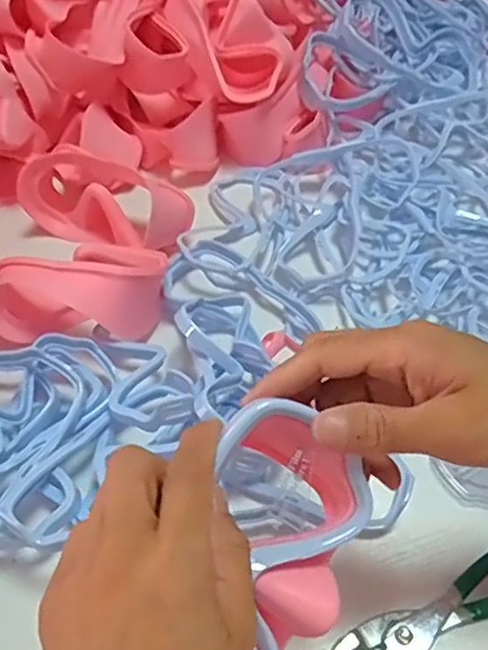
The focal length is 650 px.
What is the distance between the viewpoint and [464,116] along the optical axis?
2.233ft

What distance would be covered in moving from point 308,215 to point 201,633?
44.8cm

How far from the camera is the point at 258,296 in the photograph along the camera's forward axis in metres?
0.573

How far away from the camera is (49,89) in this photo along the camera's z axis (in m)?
0.623

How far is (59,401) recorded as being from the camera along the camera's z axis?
0.491m

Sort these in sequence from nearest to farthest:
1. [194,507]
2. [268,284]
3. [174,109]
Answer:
[194,507] → [268,284] → [174,109]

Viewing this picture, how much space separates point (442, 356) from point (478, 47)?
0.543m

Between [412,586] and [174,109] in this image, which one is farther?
[174,109]

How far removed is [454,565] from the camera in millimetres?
435

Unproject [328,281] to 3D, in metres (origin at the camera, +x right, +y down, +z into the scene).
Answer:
(0.074, -0.035, 0.562)

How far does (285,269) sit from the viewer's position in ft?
1.882

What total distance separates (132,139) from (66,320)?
0.658ft

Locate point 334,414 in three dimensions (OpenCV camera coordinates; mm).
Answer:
(38, 38, 267)

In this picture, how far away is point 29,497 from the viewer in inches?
17.94

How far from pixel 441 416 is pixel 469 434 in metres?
0.014

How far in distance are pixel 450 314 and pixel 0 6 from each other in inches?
17.58

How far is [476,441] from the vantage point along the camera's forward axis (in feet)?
0.831

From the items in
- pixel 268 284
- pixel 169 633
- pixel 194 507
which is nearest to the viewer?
pixel 169 633

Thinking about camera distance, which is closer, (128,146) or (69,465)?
(69,465)

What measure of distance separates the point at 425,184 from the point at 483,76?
16.3 centimetres

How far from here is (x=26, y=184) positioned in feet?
1.946

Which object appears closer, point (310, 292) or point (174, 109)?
point (310, 292)

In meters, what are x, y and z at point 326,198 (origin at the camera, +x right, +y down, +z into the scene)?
(0.080, -0.118, 0.638)
